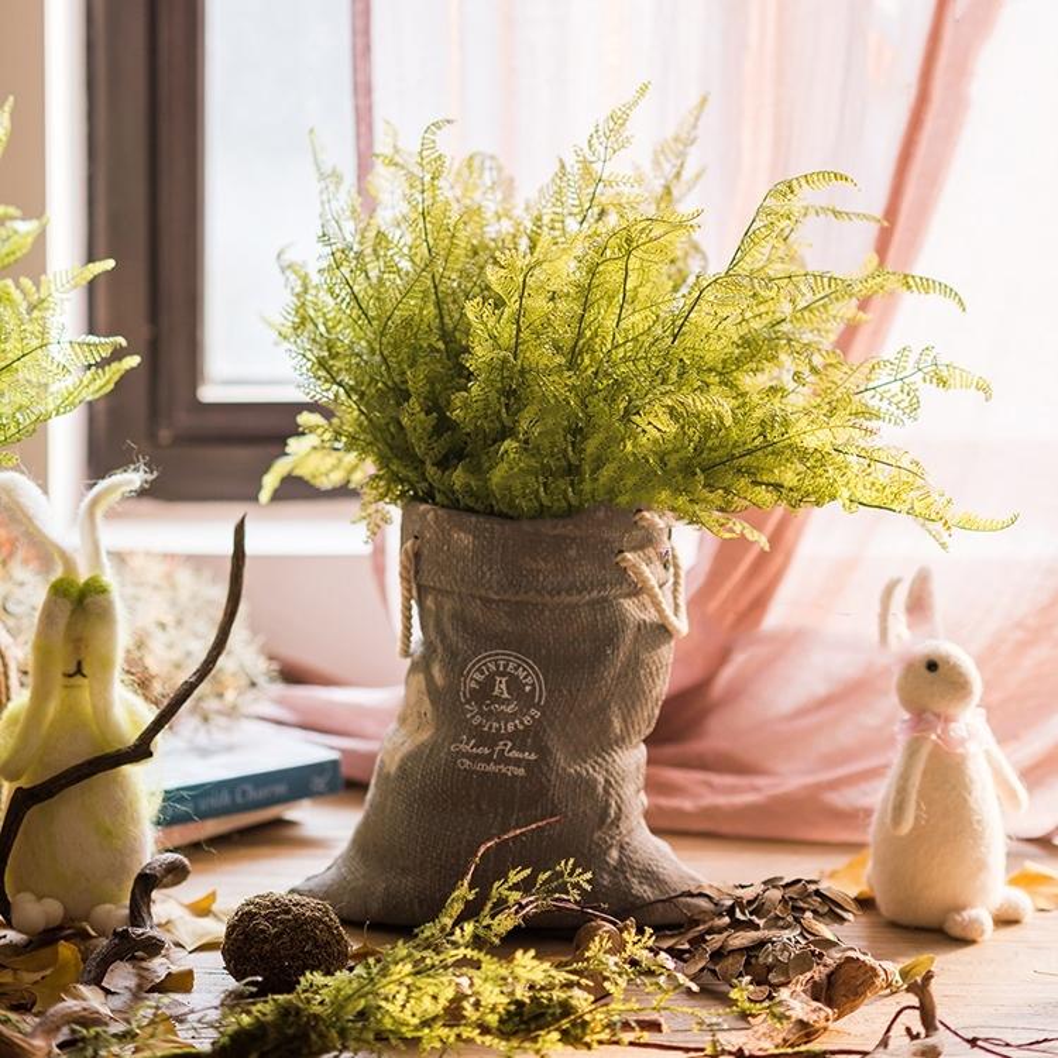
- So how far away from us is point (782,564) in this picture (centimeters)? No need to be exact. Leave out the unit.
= 145
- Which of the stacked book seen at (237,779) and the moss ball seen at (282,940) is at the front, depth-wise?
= moss ball
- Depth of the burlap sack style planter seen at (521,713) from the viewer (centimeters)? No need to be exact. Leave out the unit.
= 120
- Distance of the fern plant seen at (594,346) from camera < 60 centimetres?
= no
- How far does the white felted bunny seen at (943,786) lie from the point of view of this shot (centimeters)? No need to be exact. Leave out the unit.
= 124
